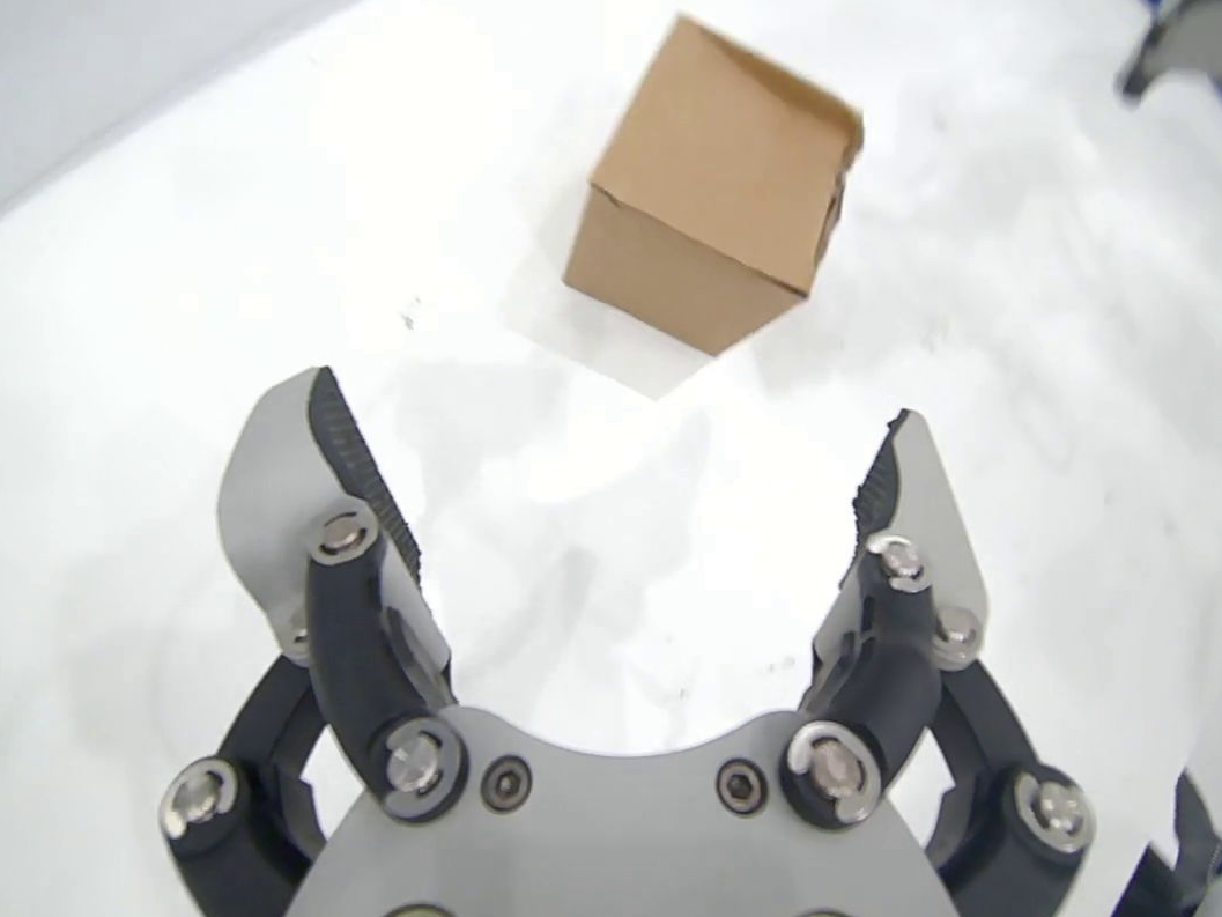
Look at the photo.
The z-distance from the camera to the carton is 18.7 cm.
The true width of the carton is 8.2 cm.
